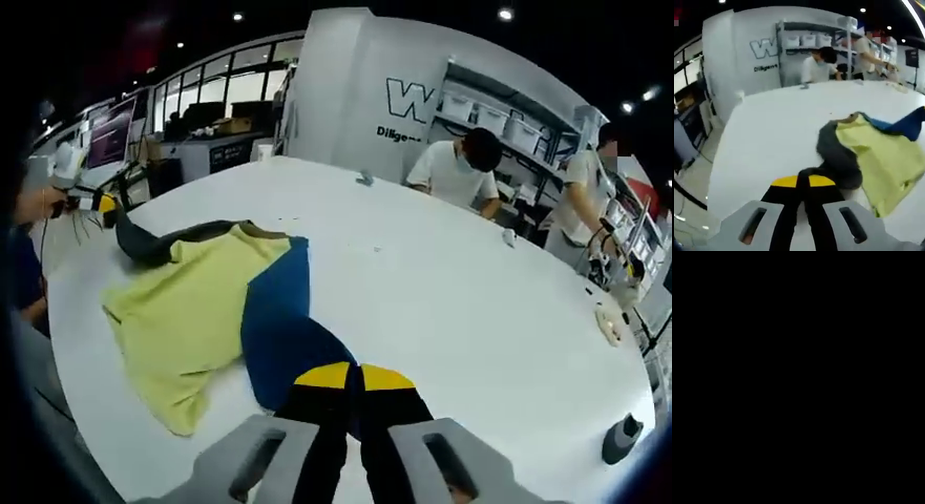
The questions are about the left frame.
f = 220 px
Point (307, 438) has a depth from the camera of 49 mm.
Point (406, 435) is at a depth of 48 mm.
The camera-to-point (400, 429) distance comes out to 51 mm.
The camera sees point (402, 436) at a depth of 48 mm.
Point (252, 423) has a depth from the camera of 51 mm.
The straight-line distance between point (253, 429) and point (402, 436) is 44 mm.
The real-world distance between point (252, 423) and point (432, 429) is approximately 55 mm.
